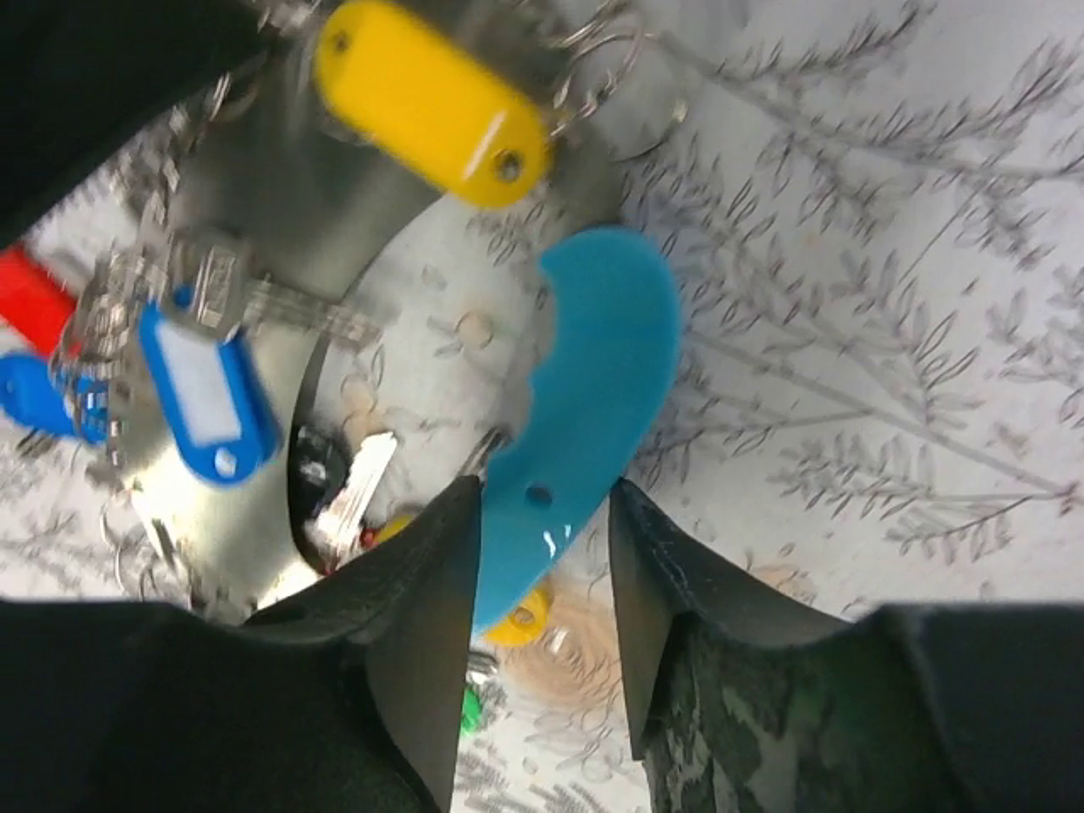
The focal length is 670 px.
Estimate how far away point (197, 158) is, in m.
0.150
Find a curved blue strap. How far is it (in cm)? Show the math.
Location: (603, 381)
Edges: (542, 574), (629, 231)
Size in pixels = √((629 − 542)² + (574 − 231)²) = 354 px
Actual size ≈ 7.7 cm
Distance = focal length × actual size / size in pixels = 670 × 7.7 / 354 = 14.6 cm
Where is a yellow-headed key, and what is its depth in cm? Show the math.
Location: (397, 83)
Edges: (322, 28), (538, 180)
Size in pixels = √((538 − 322)² + (180 − 28)²) = 264 px
Actual size ≈ 5.0 cm
Distance = focal length × actual size / size in pixels = 670 × 5.0 / 264 = 12.7 cm
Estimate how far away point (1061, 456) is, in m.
0.125
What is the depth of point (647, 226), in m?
0.131
